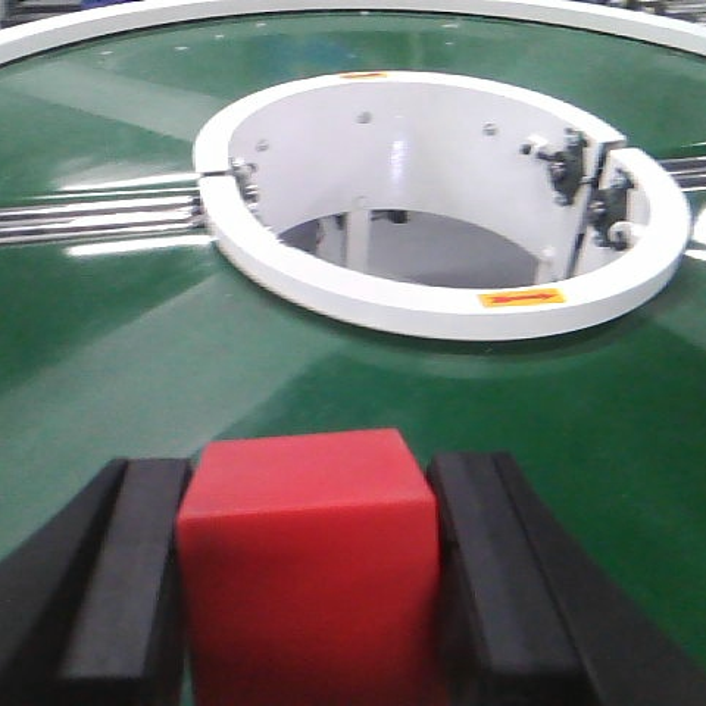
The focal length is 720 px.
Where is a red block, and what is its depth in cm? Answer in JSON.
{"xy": [306, 590], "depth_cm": 10.3}
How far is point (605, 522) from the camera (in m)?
0.534
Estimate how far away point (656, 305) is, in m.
0.748
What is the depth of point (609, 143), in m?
0.967
